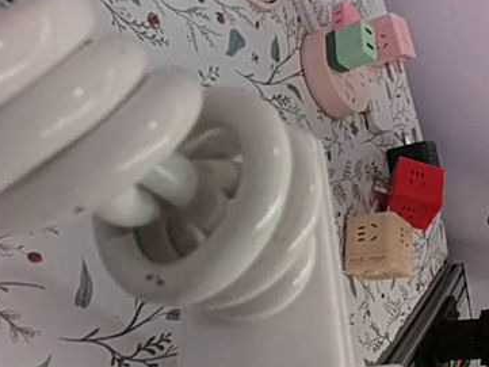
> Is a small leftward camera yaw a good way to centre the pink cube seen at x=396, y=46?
no
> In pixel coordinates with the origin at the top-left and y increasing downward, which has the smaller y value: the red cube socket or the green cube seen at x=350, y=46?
the green cube
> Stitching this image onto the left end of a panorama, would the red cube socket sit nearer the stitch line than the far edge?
yes
